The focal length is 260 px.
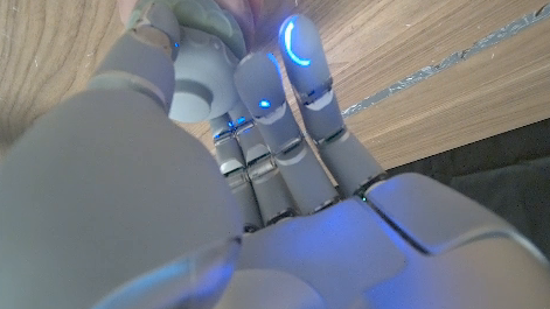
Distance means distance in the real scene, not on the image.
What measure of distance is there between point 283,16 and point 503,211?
446 millimetres

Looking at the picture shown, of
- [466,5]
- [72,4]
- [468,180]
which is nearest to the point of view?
[72,4]

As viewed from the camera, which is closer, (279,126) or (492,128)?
(279,126)

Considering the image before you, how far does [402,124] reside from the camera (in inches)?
14.98

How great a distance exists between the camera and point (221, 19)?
13.3 cm

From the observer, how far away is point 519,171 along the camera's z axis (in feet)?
1.33

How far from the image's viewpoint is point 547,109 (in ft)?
1.21

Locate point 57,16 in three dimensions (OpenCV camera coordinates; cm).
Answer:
(-16.2, -9.4, 19.7)

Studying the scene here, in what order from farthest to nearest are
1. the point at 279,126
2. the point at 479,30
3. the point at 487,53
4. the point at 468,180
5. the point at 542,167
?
the point at 468,180
the point at 542,167
the point at 487,53
the point at 479,30
the point at 279,126

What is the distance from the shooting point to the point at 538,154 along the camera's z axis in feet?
1.30

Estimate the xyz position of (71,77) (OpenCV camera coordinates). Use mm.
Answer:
(-195, -68, 253)

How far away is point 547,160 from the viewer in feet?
1.27

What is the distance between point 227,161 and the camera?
14.8cm

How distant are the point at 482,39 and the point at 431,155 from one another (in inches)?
11.45

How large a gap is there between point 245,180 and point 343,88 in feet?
0.66

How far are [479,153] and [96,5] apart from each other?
55.4 centimetres

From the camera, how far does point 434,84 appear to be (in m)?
0.30

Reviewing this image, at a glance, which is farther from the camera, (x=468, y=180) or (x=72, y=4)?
(x=468, y=180)

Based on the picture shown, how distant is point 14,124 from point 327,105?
391 millimetres

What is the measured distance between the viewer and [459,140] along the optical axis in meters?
0.44

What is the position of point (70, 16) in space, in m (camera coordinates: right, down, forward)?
(-0.153, -0.095, 0.198)
